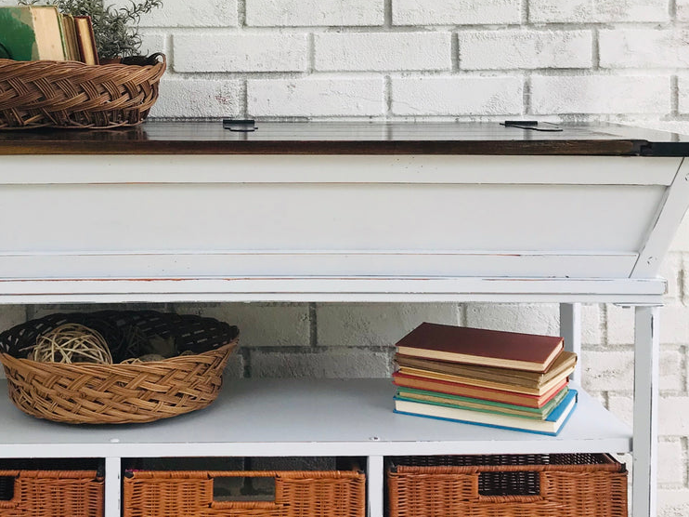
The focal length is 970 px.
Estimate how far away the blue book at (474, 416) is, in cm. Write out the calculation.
Opposite edges: (394, 409), (576, 403)
Physical size ≈ 32.5 cm
Size in pixels = √((576 - 394)² + (409 - 403)²) = 182 px
Depth = focal length × physical size / size in pixels = 970 × 32.5 / 182 = 173.2 cm
